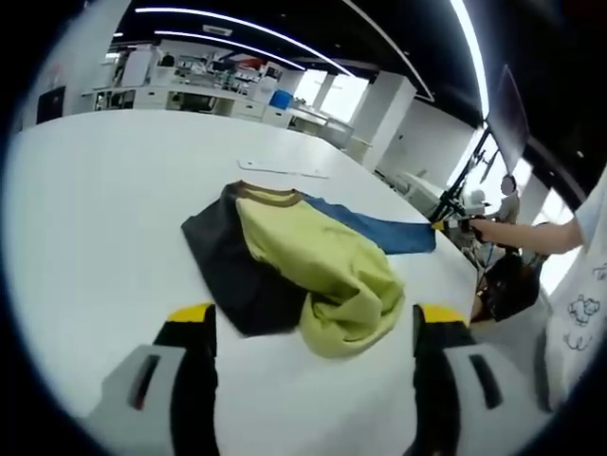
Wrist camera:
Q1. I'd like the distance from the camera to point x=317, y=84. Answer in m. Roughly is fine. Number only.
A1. 5.75

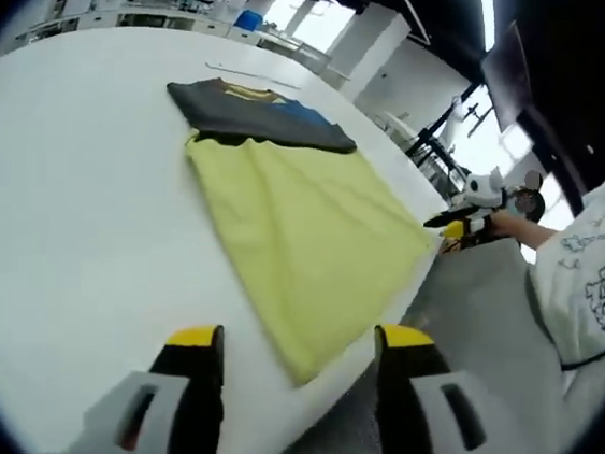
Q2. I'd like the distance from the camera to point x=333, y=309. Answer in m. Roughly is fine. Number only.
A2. 0.18

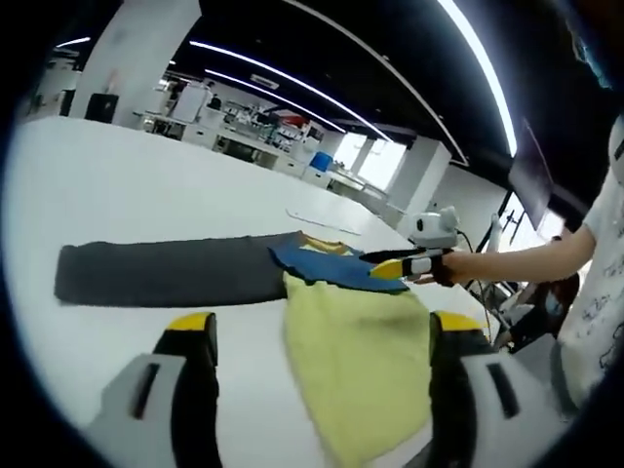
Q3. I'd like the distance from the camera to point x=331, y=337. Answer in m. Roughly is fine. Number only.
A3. 0.22

